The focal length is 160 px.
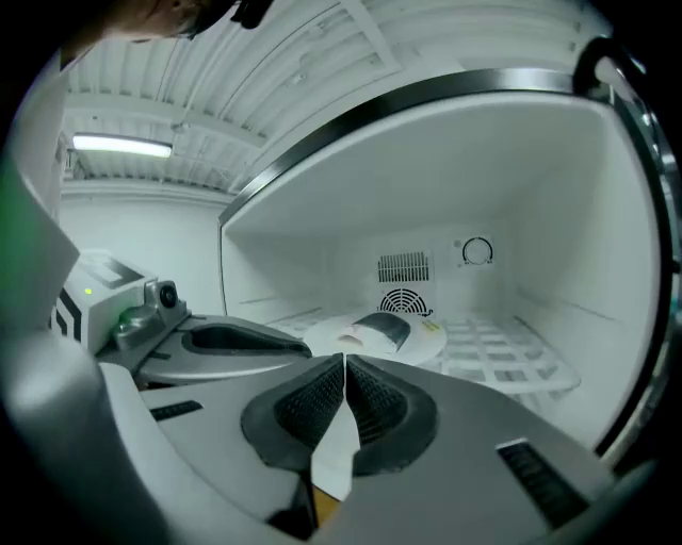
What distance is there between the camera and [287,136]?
1.709 m

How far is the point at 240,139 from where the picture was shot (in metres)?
1.504

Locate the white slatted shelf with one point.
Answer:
(501, 348)

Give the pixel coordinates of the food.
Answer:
[380,328]

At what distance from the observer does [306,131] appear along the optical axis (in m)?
1.658
